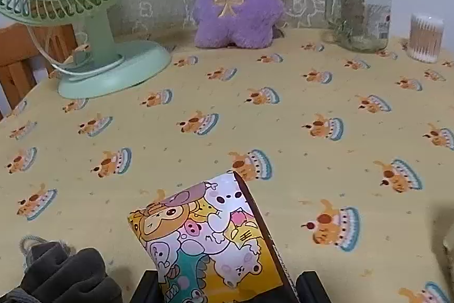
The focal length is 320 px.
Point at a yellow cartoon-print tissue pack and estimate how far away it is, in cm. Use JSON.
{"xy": [231, 301], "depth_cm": 9.9}
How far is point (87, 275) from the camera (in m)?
0.131
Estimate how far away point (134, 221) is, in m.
0.125
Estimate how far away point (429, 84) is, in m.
0.341
